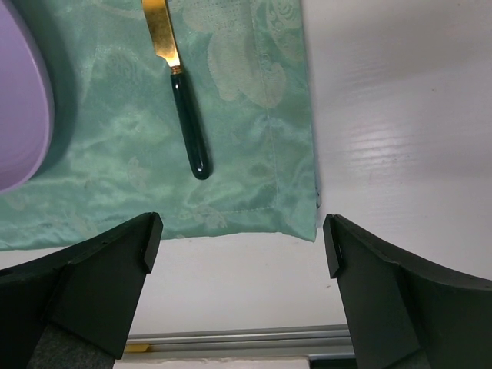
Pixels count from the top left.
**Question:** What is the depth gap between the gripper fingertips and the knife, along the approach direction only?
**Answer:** Roughly 11.9 centimetres

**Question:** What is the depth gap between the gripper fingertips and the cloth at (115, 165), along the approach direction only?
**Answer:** Roughly 8.8 centimetres

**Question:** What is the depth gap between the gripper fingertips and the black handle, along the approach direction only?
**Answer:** Roughly 8.4 centimetres

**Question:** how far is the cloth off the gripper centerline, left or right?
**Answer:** 10.8 centimetres left

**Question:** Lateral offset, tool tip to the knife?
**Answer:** 5.6 centimetres left

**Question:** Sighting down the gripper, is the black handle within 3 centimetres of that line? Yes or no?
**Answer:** No

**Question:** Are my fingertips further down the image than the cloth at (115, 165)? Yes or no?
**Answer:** Yes

